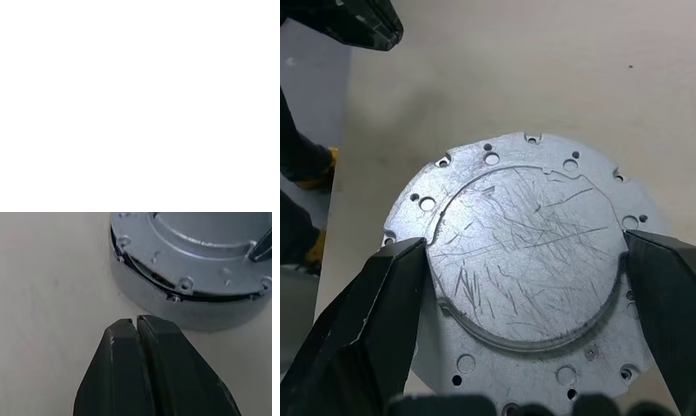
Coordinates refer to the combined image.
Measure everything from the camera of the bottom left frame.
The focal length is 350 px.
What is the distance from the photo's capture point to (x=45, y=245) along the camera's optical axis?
0.592ft

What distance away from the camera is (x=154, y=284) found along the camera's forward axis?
15.2 centimetres

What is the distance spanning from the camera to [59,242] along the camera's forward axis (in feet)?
0.596

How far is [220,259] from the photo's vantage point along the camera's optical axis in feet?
0.510

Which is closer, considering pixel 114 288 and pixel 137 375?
pixel 137 375

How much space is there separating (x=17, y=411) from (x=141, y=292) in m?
0.074

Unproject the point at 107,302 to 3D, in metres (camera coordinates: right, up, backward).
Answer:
(-0.014, 0.005, -0.166)

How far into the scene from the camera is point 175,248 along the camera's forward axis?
157 mm

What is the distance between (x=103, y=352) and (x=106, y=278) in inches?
3.86

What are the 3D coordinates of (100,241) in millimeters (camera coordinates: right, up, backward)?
(-19, 39, -185)

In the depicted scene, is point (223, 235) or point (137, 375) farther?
point (223, 235)

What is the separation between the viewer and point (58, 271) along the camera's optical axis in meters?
0.173

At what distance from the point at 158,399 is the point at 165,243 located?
0.104 m

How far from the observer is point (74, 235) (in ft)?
0.605

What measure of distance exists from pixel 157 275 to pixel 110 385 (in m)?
0.089

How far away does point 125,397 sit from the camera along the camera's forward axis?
64 millimetres

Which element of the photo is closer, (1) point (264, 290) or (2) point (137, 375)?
(2) point (137, 375)

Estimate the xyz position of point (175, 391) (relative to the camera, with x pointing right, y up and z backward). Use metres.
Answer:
(0.007, -0.014, -0.065)

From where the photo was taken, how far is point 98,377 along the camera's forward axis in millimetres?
73

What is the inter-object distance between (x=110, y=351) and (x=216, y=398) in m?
0.023
